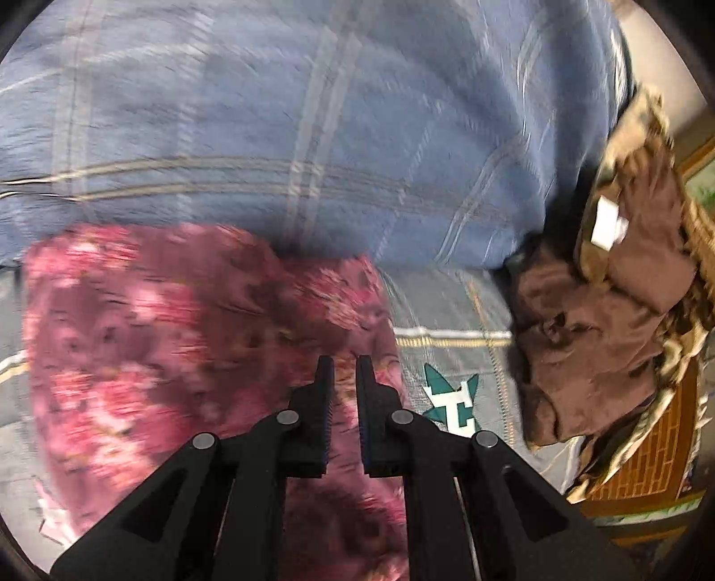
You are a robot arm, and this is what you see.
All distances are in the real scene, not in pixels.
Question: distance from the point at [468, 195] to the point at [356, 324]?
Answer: roughly 0.146 metres

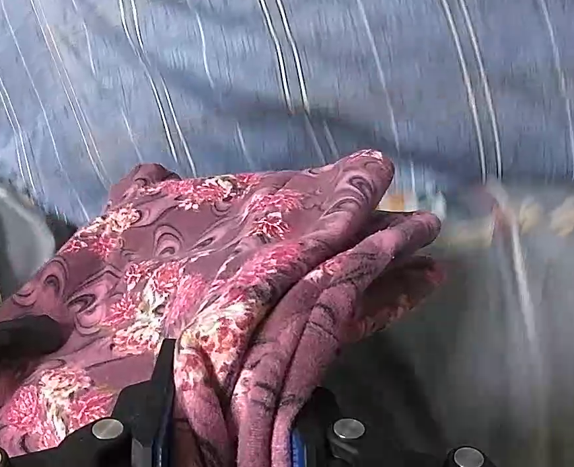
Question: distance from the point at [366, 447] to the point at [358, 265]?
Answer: roughly 0.057 metres

